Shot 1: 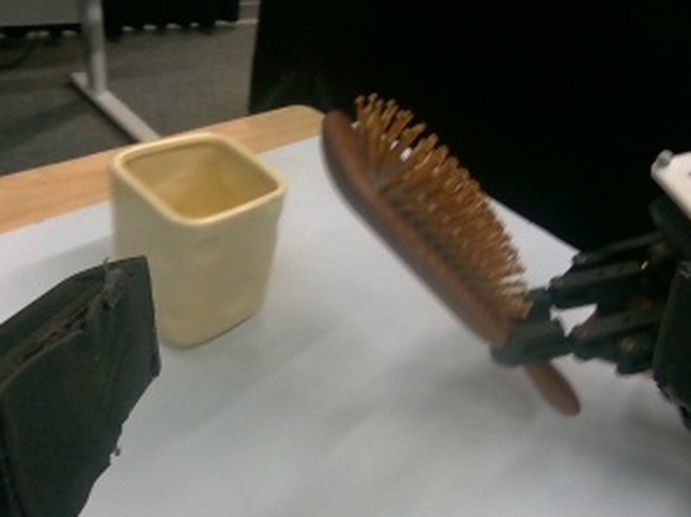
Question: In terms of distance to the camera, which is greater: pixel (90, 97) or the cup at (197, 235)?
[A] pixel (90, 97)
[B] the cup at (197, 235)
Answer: A

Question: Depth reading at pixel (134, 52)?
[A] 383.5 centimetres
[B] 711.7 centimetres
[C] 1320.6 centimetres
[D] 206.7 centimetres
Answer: D

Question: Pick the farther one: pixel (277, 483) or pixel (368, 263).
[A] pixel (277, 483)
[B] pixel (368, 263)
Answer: B

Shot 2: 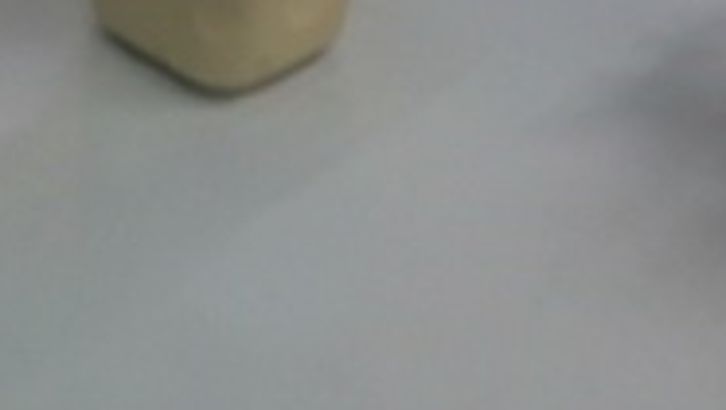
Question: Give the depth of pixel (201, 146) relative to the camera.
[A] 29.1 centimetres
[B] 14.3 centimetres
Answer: A

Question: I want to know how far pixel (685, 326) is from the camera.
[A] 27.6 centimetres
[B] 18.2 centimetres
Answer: A

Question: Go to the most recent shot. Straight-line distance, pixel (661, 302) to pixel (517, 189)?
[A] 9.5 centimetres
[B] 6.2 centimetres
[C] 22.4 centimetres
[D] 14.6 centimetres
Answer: B

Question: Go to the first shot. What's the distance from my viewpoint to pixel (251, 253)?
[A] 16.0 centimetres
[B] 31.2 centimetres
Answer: B

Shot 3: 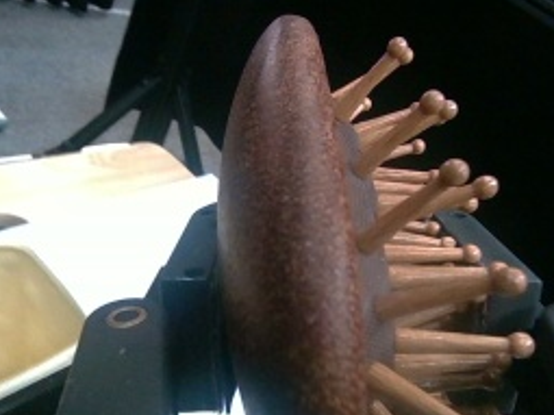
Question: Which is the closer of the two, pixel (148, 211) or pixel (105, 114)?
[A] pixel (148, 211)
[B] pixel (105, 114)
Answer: A

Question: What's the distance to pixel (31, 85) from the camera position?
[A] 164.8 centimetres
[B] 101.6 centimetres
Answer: A

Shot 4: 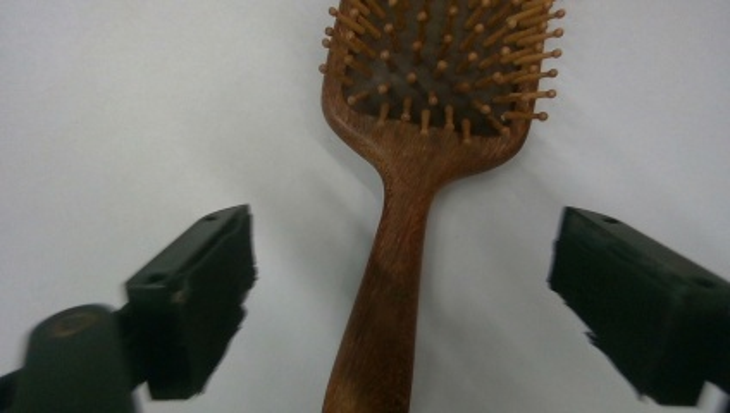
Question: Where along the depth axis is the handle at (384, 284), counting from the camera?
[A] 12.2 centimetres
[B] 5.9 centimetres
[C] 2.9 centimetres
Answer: A

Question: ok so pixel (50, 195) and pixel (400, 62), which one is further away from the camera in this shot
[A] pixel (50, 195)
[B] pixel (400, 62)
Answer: A

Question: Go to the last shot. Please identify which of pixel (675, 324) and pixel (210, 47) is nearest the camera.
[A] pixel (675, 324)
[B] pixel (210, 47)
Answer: A

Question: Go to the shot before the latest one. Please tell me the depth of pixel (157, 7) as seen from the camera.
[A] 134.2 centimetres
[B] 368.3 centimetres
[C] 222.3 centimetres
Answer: A

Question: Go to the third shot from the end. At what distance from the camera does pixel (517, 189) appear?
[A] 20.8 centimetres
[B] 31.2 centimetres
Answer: B

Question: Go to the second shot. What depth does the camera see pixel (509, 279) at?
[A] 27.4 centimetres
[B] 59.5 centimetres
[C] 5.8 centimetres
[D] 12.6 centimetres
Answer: A

